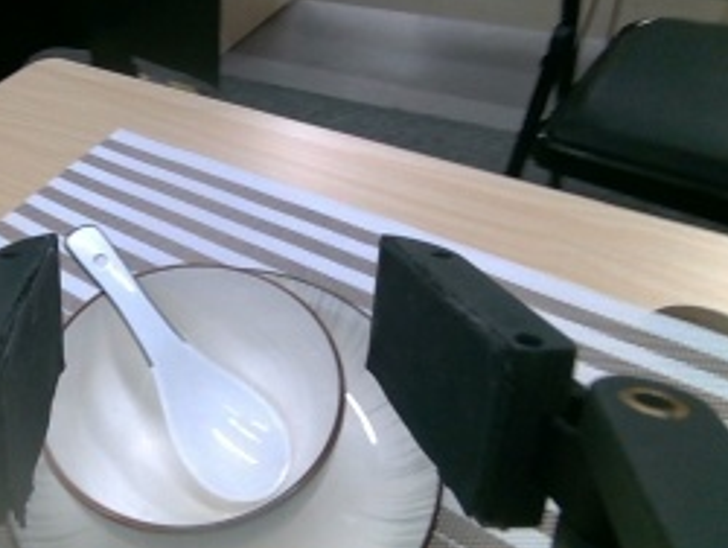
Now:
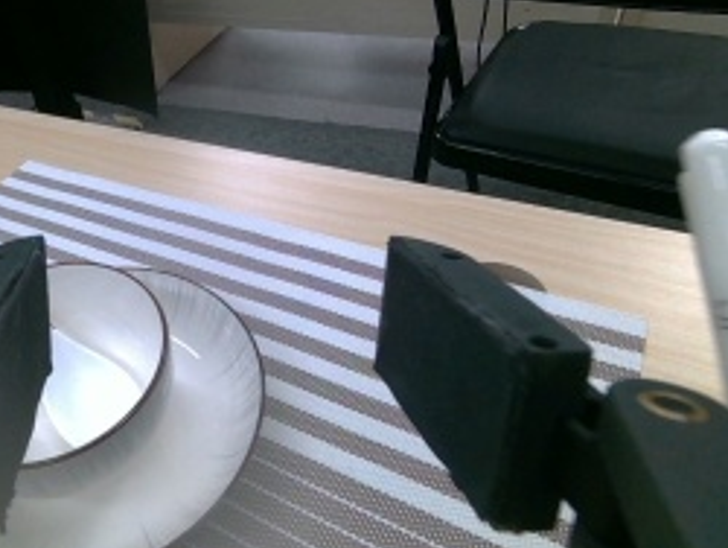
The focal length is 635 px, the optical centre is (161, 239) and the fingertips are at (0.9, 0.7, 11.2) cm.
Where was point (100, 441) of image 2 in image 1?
[270, 510]
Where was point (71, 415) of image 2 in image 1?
[205, 455]
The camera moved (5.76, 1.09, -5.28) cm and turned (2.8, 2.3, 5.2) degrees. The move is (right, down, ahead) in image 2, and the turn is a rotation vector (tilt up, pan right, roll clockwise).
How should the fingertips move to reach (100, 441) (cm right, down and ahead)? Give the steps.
Same point in image 1: (270, 510)
Lens distortion: small
With the camera's turn undone = (270, 510) rotated by (-2.8, -2.3, -5.2) degrees = (272, 535)
Parallax in x = 272 − 100 = 172 px
Pixels from centre = 272 − 161 = 111 px
Depth = (focal length × move right − pixels from centre × move ahead) / parallax = (635 × 5.76 − 111 × (-5.28)) / 172 = (3657.6 − (-586.08)) / 172 = 4243.68 / 172 = 24.7 cm
Right of the camera = (x − centre x) × depth / focal length = (100 − 161) × 24.7 / 635 = -2.4 cm
Down from the camera = (y − centre y) × depth / focal length = (441 − 239) × 24.7 / 635 = 7.9 cm
Offset = (right, down, depth) − fingertips = (-2.4, 7.9, 24.7) − (0.9, 0.7, 11.2) = (-3.3, 7.2, 13.5) cm
Between the fingers? no
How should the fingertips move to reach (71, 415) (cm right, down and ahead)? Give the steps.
Same point in image 1: (205, 455)
Lens distortion: small
With the camera's turn undone = (205, 455) rotated by (-2.8, -2.3, -5.2) degrees = (201, 486)
Parallax in x = 201 − 71 = 130 px
Pixels from centre = 201 − 161 = 40 px
Depth = (focal length × move right − pixels from centre × move ahead) / parallax = (635 × 5.76 − 40 × (-5.28)) / 130 = (3657.6 − (-211.2)) / 130 = 3868.8 / 130 = 29.8 cm
Right of the camera = (x − centre x) × depth / focal length = (71 − 161) × 29.8 / 635 = -4.2 cm
Down from the camera = (y − centre y) × depth / focal length = (415 − 239) × 29.8 / 635 = 8.3 cm
Offset = (right, down, depth) − fingertips = (-4.2, 8.3, 29.8) − (0.9, 0.7, 11.2) = (-5.1, 7.6, 18.6) cm
Between the fingers? no
